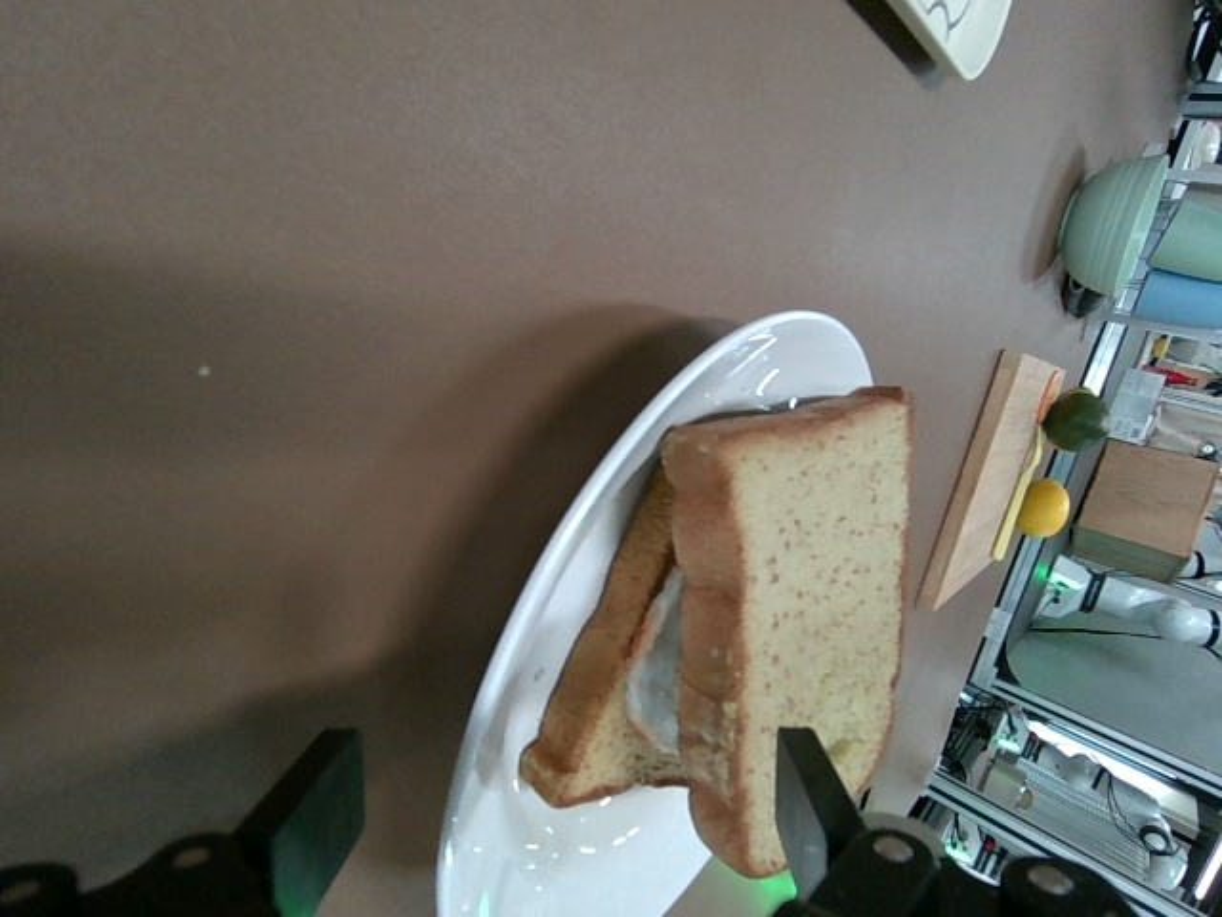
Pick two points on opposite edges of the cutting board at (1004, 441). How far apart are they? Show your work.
True span ≈ 23.3 cm
Endpoints: (952, 594), (1034, 358)
Span in pixels = √((1034 − 952)² + (594 − 358)²) = 250 px
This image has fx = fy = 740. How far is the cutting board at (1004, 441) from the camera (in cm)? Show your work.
Depth = focal length × true span / span in pixels = 740 × 23.3 / 250 = 69.0 cm
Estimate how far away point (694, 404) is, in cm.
18.7
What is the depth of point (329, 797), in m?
0.135
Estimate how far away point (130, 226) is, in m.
0.101
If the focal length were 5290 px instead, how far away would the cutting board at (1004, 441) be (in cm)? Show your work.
Depth = focal length × true span / span in pixels = 5290 × 23.3 / 250 = 493.0 cm
